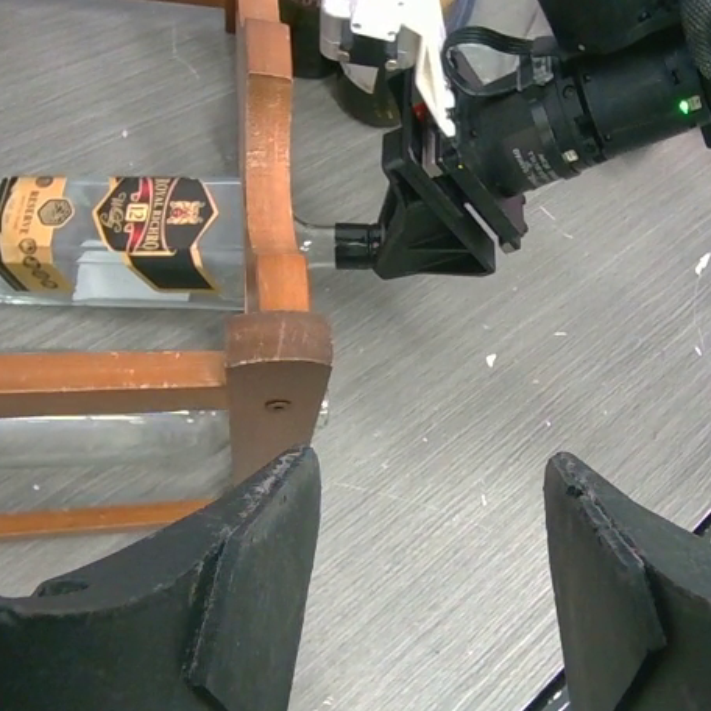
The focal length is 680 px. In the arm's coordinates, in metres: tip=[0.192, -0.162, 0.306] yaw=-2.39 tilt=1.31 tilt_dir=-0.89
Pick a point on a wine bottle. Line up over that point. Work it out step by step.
Wine bottle: pixel (91, 239)
Going straight down, the gripper lands at: (315, 599)
Error right in the picture ≈ -0.145 m
Error up in the picture ≈ 0.178 m
Picture right, in the arm's axes = (cos(yaw), sin(yaw)) = (cos(-2.39), sin(-2.39)) = (-0.731, -0.683)
Picture up, in the arm's axes = (-sin(yaw), cos(yaw)) = (0.683, -0.731)
Move = error right * picture right + error up * picture up = -0.145 * (-0.731, -0.683) + 0.178 * (0.683, -0.731) = (0.228, -0.031) m
Goal = tip + move = (0.192, -0.162) + (0.228, -0.031) = (0.420, -0.193) m
Length of the move = sqrt(0.228^2 + (-0.031)^2) = 0.230 m
Lined up to begin with (within 0.02 m)? 0.230 >= 0.02, so no
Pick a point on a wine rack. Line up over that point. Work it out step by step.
Wine rack: pixel (275, 359)
Going straight down, the gripper lands at: (315, 599)
Error right in the picture ≈ -0.035 m
Error up in the picture ≈ 0.033 m
Picture right, in the arm's axes = (cos(yaw), sin(yaw)) = (cos(-2.39), sin(-2.39)) = (-0.731, -0.683)
Picture up, in the arm's axes = (-sin(yaw), cos(yaw)) = (0.683, -0.731)
Move = error right * picture right + error up * picture up = -0.035 * (-0.731, -0.683) + 0.033 * (0.683, -0.731) = (0.048, 0.000) m
Goal = tip + move = (0.192, -0.162) + (0.048, 0.000) = (0.240, -0.162) m
Length of the move = sqrt(0.048^2 + 0.000^2) = 0.048 m
Lined up to begin with (within 0.02 m)? 0.048 >= 0.02, so no
